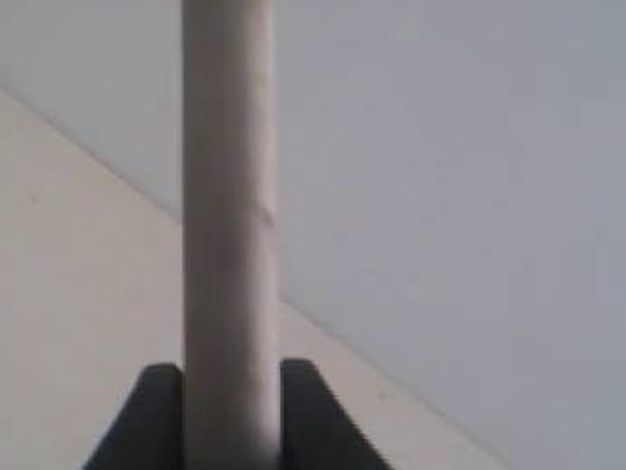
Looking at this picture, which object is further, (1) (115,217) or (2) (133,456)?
(1) (115,217)

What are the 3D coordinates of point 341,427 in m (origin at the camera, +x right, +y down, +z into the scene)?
(0.003, 0.021, 0.100)

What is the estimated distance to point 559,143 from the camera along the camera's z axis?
0.484 meters

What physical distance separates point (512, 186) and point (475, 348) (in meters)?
0.109

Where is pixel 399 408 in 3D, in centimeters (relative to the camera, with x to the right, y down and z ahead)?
(5.1, 10.4, 55.7)

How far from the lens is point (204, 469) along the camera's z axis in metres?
0.092

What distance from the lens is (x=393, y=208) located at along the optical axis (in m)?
0.509

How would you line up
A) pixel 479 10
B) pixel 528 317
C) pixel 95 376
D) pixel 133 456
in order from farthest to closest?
pixel 528 317, pixel 479 10, pixel 95 376, pixel 133 456

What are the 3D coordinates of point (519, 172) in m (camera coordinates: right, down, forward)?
(0.109, -0.034, 0.494)

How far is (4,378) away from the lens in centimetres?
33.3

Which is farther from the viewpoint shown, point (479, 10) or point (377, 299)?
point (377, 299)

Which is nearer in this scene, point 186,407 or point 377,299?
point 186,407

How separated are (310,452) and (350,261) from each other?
43.4cm

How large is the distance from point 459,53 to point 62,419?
26.5 centimetres

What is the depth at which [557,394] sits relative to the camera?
567 mm

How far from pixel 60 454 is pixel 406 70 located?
25.9 cm

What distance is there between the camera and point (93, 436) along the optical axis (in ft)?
1.138

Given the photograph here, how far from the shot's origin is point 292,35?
1.518 feet

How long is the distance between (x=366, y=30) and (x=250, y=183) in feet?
1.256

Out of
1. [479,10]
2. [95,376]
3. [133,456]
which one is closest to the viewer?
[133,456]

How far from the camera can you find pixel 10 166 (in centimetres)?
43.5

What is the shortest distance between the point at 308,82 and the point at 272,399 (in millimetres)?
393

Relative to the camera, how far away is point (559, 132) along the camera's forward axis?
481mm
